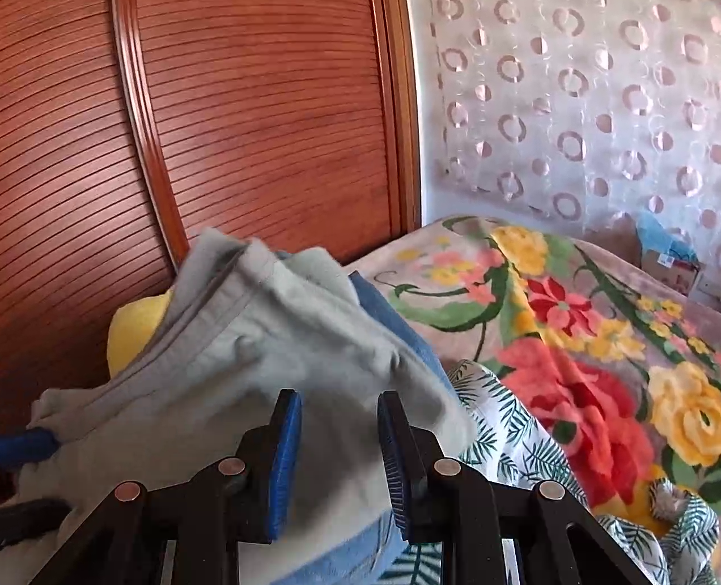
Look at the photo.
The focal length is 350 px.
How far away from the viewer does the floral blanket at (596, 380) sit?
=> 60.0 cm from the camera.
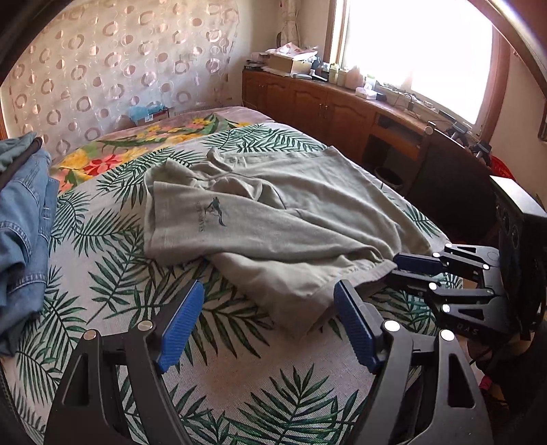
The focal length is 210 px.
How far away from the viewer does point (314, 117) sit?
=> 140.7 cm from the camera.
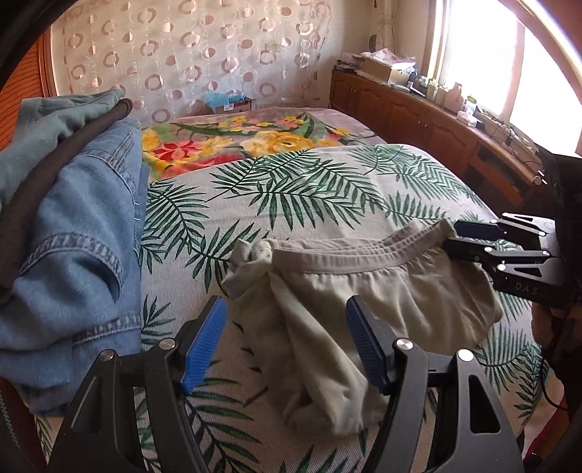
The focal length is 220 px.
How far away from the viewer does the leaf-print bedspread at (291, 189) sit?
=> 25.8 cm from the camera.
